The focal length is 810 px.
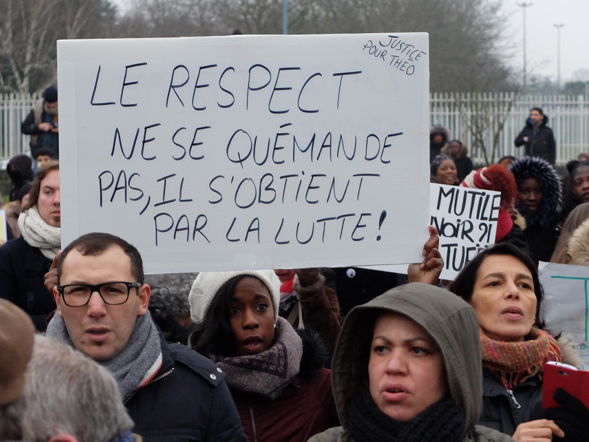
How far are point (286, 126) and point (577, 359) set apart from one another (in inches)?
57.0

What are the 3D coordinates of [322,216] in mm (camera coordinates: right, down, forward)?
(113, -18, 3244)

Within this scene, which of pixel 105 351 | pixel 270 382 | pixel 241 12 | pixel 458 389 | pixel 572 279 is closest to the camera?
pixel 458 389

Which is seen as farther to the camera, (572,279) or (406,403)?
(572,279)

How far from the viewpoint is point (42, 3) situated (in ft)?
98.5

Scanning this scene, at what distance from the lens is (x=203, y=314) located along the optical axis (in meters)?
3.44

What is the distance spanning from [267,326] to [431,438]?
135 cm

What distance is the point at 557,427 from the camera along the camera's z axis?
2516mm

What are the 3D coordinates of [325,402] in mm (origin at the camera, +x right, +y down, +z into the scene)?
(122, 712, 3177)

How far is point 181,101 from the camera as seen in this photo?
127 inches

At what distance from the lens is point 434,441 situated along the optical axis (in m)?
2.08

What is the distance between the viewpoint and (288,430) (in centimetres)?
305

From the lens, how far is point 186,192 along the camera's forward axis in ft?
10.5

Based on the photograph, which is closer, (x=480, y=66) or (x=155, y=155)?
(x=155, y=155)

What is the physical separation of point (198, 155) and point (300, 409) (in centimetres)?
107

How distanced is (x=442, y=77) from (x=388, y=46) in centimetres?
2446

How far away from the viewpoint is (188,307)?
12.2 feet

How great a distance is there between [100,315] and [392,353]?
93 centimetres

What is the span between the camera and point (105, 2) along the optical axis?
131 feet

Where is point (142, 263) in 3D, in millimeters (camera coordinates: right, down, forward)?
(-572, 159, 3057)

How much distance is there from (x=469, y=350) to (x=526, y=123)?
1341 cm

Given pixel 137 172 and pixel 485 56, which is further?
pixel 485 56

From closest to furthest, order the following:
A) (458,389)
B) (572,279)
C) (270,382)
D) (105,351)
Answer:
(458,389) → (105,351) → (270,382) → (572,279)
